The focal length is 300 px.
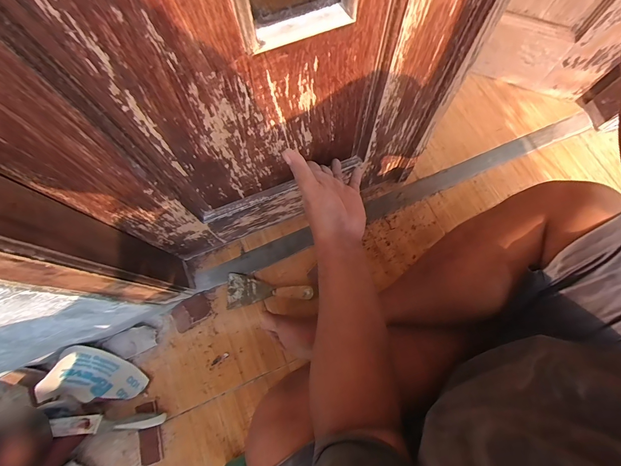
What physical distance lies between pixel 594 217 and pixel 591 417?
28.8cm

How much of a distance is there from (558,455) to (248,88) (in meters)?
0.37

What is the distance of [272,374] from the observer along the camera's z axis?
552mm

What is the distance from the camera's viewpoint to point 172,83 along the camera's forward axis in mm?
257

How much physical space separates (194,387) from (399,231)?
0.49 metres

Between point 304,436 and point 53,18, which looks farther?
point 304,436

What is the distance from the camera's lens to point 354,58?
12.20 inches

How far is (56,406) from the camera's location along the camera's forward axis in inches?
22.52

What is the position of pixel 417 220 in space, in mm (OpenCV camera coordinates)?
(227, -26, 640)

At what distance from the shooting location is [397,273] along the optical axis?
2.025 feet

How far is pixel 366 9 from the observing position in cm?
26.6

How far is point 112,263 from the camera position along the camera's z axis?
1.180ft

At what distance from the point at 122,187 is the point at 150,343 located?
355mm

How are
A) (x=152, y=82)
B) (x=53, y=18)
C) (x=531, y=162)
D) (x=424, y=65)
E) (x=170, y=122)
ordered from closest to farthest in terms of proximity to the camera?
1. (x=53, y=18)
2. (x=152, y=82)
3. (x=170, y=122)
4. (x=424, y=65)
5. (x=531, y=162)

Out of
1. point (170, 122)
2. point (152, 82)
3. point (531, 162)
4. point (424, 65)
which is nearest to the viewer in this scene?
point (152, 82)

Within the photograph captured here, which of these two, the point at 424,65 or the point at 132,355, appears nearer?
the point at 424,65

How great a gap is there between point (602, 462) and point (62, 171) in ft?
1.51

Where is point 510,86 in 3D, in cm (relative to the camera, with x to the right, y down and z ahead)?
(47.5, -34.8, 71.7)

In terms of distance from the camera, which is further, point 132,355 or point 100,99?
point 132,355

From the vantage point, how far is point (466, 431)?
0.829 ft

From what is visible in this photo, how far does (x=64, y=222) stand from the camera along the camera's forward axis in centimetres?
30.9

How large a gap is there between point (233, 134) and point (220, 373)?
17.18 inches

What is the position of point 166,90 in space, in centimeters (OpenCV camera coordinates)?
(-12.5, -12.3, 26.1)
